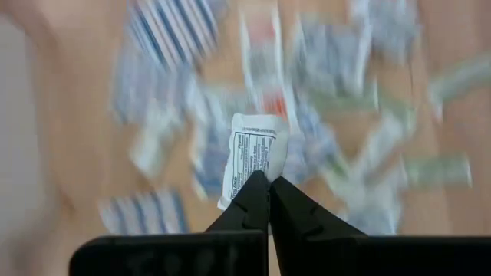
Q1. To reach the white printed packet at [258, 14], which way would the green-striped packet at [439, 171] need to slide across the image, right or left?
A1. left

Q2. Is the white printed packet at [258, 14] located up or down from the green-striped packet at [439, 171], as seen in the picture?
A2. up

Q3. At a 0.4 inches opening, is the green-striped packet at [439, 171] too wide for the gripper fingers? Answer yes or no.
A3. yes

